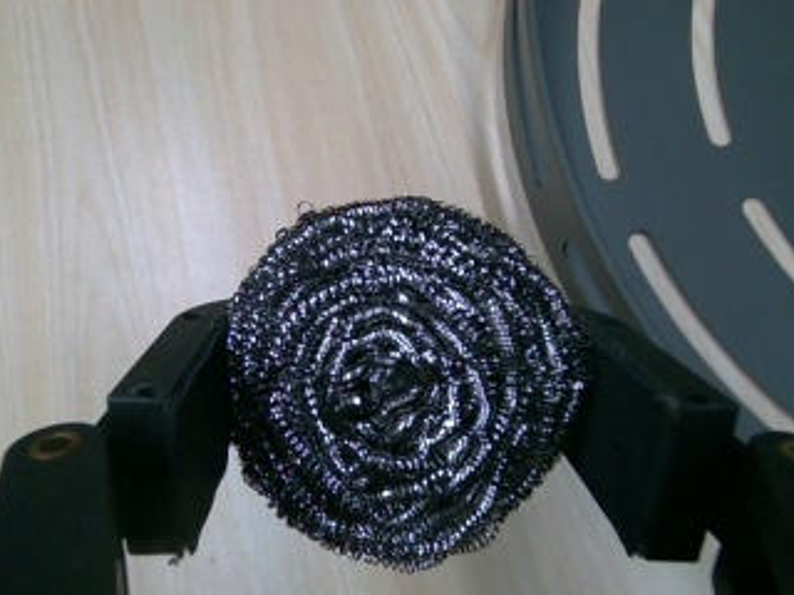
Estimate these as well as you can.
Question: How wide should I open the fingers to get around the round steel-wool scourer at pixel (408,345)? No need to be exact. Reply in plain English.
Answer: A gripper closing on the round steel-wool scourer at pixel (408,345) needs an opening of about 2 inches.

